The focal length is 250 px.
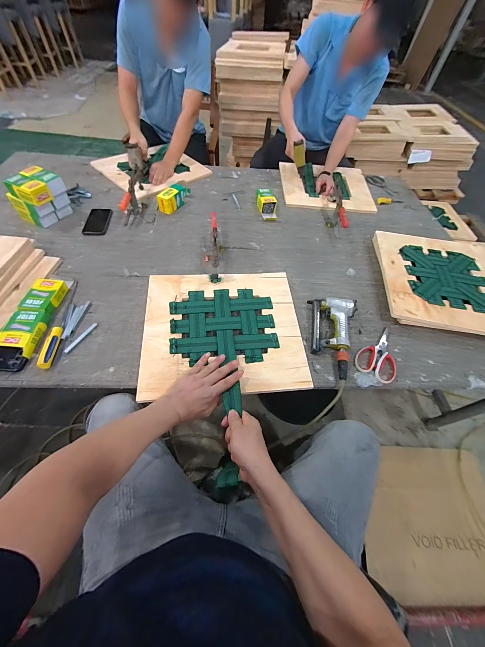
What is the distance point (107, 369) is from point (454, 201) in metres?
2.863

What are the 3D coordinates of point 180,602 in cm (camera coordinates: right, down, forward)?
(-6.3, 28.3, 25.2)

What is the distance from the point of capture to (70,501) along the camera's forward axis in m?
0.277

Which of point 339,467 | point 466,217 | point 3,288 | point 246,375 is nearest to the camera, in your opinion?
point 339,467

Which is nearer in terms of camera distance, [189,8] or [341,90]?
[189,8]

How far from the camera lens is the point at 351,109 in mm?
1231

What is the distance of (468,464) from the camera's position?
99.2 cm

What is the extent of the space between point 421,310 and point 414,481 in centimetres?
68.3

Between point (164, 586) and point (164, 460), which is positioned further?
point (164, 460)

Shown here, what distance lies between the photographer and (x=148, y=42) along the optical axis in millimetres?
1056

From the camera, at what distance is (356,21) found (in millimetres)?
1025

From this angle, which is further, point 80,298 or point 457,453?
point 457,453

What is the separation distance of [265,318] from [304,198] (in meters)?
0.732

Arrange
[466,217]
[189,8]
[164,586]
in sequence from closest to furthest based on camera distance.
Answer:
[164,586] < [189,8] < [466,217]

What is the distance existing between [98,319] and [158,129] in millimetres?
1305

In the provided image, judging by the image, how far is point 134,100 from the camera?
110.2 cm

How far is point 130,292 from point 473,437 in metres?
1.460

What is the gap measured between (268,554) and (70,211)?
47.91 inches

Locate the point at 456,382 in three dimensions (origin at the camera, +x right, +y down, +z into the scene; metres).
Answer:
(0.571, 0.158, 0.663)

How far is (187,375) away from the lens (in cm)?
57.2

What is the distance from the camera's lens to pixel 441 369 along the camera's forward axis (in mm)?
678

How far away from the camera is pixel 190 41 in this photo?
3.361ft

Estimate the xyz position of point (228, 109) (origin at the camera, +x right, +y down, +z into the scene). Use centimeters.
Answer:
(-10.2, -158.3, 183.7)
